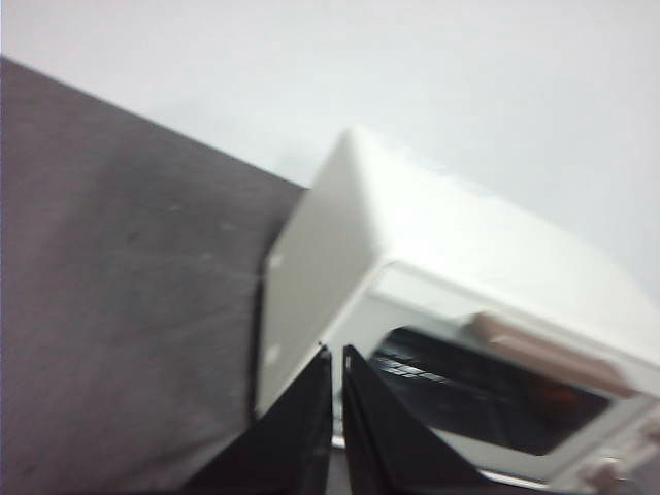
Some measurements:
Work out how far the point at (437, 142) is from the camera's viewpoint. Depth: 29.1 in.
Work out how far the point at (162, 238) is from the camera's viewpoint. Depth: 19.6 in.
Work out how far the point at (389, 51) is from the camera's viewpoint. Depth: 25.5 in.
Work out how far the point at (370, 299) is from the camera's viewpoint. Depth: 11.3 in.
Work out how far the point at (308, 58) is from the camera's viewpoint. Depth: 25.4 in.
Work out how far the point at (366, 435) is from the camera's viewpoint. Depth: 3.1 in.
